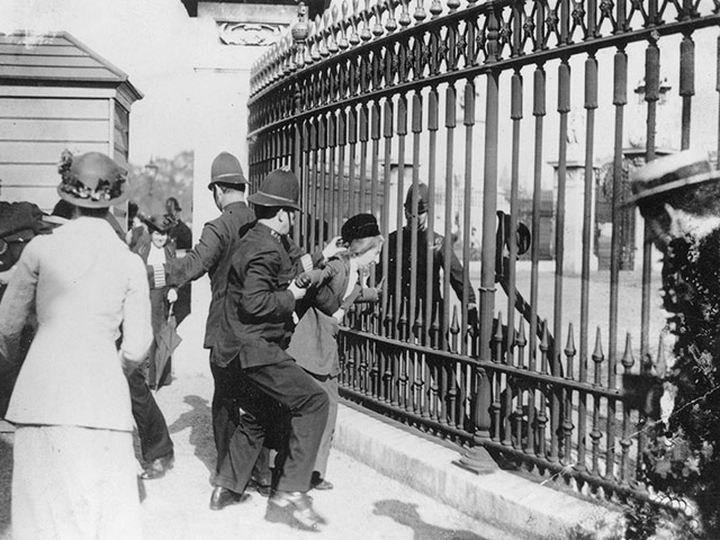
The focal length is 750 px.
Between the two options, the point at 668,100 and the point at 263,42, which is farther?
the point at 668,100

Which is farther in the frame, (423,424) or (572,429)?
(423,424)

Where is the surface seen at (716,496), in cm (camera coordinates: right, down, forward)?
(135, 86, 284)

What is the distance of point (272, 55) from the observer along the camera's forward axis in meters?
6.75

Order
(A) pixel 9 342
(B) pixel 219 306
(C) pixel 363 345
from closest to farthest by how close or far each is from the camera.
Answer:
1. (A) pixel 9 342
2. (B) pixel 219 306
3. (C) pixel 363 345

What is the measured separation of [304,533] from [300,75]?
3729 millimetres

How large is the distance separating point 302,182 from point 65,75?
10.5 ft

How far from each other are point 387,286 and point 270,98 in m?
2.49

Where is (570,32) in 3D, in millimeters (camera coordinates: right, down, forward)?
(1090, -1230, 3891)

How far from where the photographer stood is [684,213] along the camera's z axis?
8.40 feet

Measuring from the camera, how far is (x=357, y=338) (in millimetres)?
5633

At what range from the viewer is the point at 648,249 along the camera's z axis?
343 cm

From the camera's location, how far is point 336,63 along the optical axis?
5.68 metres

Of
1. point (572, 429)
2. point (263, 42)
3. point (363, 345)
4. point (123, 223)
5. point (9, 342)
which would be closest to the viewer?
point (9, 342)

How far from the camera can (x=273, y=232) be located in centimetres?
425

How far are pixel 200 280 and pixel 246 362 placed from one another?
142 inches

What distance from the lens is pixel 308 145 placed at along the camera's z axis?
248 inches

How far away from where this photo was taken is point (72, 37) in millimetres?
8021

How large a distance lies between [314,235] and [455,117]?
1970mm

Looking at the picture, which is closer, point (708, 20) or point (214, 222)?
point (708, 20)

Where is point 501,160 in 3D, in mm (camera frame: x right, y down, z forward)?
(5930, -4607, 31614)

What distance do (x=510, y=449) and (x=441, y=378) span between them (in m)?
0.70

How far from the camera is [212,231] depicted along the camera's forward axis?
16.0 ft
